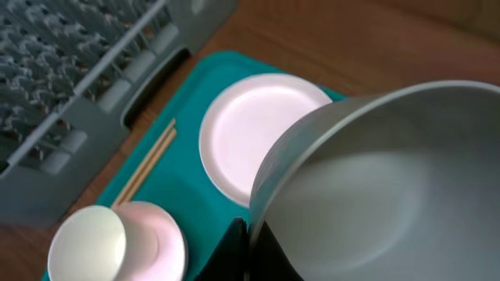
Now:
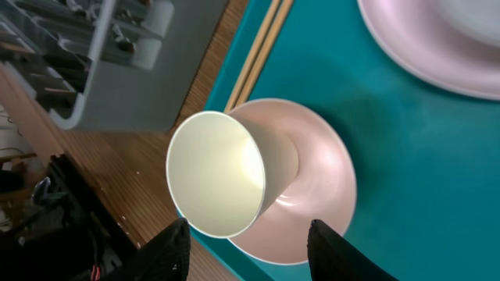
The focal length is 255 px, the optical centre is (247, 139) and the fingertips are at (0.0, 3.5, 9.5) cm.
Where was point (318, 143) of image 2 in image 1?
[174, 237]
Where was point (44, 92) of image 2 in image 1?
out of view
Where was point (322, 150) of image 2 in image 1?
[175, 243]
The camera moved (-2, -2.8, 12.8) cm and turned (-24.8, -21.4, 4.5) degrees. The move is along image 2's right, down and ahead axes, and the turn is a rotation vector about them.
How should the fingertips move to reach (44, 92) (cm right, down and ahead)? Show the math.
In image 1: out of view, so can't triangulate
Depth by eye ≈ 23.4 cm
Right of the camera ≈ -19.0 cm
Down from the camera ≈ -4.4 cm
Offset = (right, down, depth) - fingertips = (-19.0, -4.4, 23.4) - (0.0, 3.5, 9.5) = (-19.0, -7.9, 13.9) cm
Between the fingers? no
